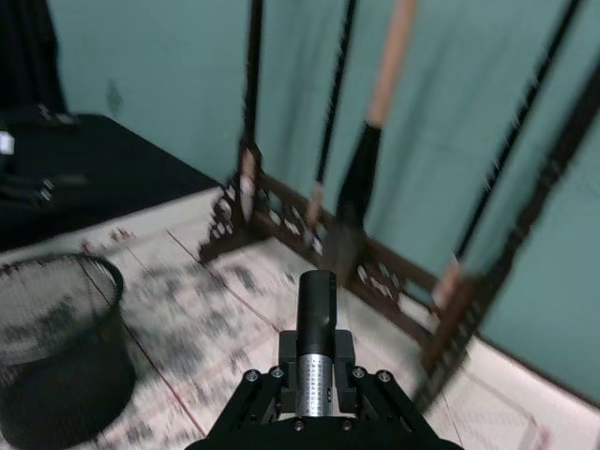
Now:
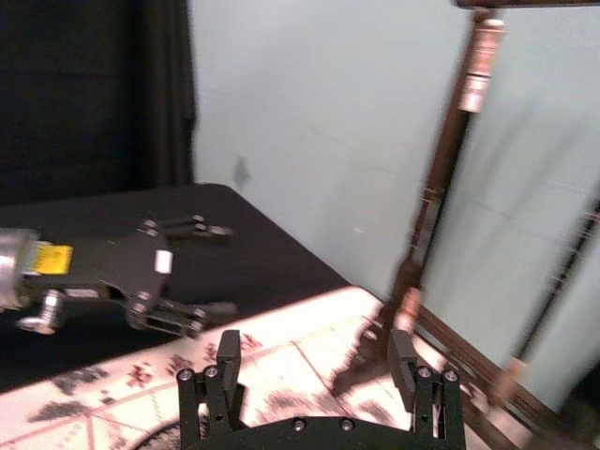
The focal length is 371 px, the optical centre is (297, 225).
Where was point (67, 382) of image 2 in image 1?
out of view
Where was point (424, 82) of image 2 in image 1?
out of view
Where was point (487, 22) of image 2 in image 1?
out of view
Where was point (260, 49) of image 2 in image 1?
out of view
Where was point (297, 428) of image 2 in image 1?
on the gripper
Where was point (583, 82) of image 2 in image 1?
out of view
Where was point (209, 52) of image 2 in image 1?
out of view
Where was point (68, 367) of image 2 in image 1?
out of view
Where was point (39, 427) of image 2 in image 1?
out of view
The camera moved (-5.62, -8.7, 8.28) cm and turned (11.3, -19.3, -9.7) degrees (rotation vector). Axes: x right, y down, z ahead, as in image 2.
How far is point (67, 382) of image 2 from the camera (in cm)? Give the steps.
Match in image 1: out of view, so can't triangulate
Estimated depth ≈ 33.1 cm
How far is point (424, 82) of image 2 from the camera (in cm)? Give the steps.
Match in image 1: out of view, so can't triangulate
Estimated depth ≈ 40.8 cm
